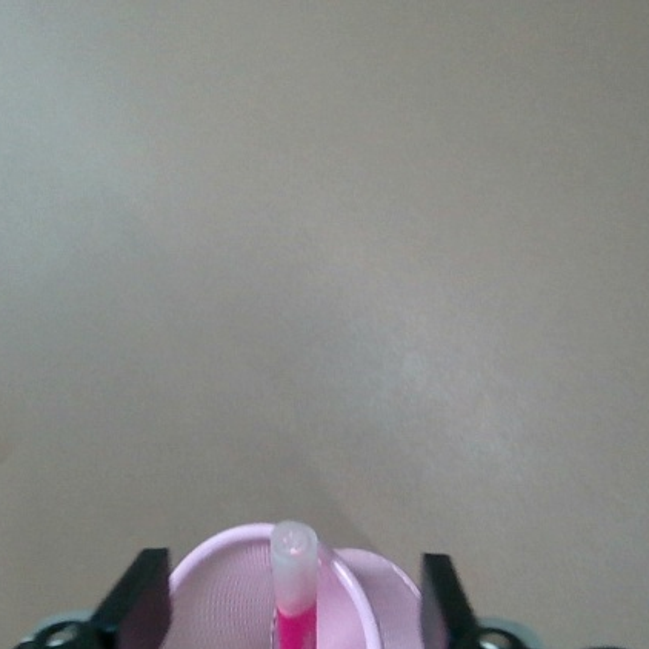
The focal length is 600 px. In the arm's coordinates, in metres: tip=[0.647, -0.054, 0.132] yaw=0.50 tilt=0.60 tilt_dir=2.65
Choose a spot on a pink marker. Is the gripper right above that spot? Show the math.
Pink marker: pixel (294, 539)
Going straight down, the gripper lands at: (365, 607)
Gap right in the image ≈ -0.008 m
Gap up in the image ≈ 0.019 m
Image right, in the arm's axes = (cos(yaw), sin(yaw)) = (cos(0.50), sin(0.50)) = (0.878, 0.479)
Image up, in the arm's axes = (-sin(yaw), cos(yaw)) = (-0.479, 0.878)
Move = gap right * image right + gap up * image up = -0.008 * (0.878, 0.479) + 0.019 * (-0.479, 0.878) = (-0.016, 0.013) m
Goal = tip + move = (0.647, -0.054) + (-0.016, 0.013) = (0.631, -0.041) m
Distance to move = sqrt((-0.016)^2 + 0.013^2) = 0.021 m
Lined up (within 0.02 m)? 0.021 >= 0.02, so no
